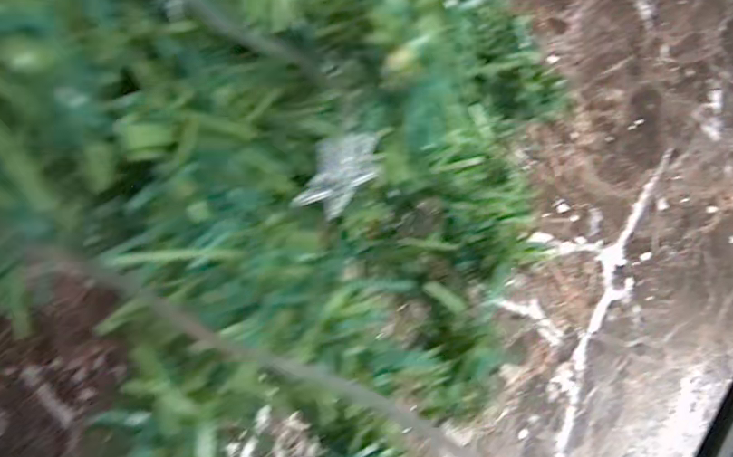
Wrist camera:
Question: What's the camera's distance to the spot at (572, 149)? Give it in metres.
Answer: 0.424 metres

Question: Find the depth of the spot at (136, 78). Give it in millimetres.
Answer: 138 millimetres

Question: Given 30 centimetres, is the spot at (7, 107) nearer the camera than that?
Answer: Yes

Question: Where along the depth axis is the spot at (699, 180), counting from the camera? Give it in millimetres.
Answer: 413 millimetres

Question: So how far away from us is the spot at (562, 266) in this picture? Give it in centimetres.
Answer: 39.2 centimetres

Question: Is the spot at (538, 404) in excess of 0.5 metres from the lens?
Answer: No

